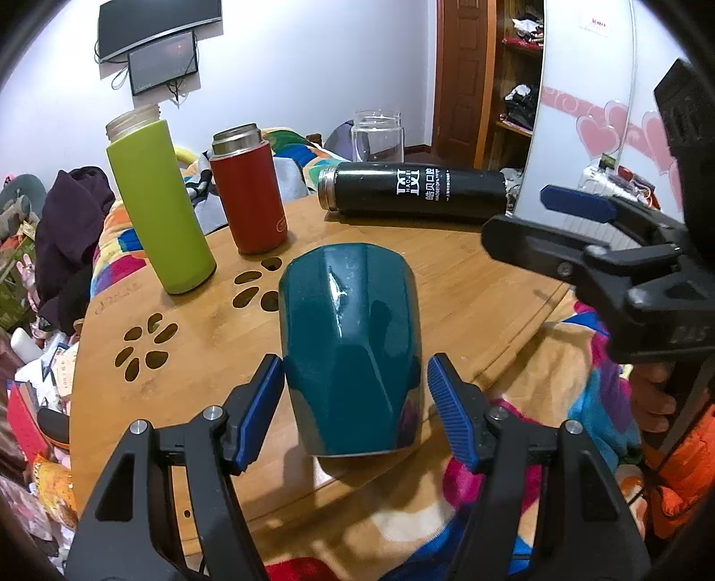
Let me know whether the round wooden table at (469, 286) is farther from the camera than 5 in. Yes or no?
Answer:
yes
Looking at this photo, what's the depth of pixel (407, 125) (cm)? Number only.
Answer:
211.8
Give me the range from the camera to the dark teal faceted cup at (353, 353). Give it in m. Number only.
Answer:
0.096
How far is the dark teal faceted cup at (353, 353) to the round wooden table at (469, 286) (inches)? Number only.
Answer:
6.2
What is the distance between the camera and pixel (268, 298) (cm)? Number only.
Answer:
22.1
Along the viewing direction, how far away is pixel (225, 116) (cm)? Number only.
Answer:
129.6
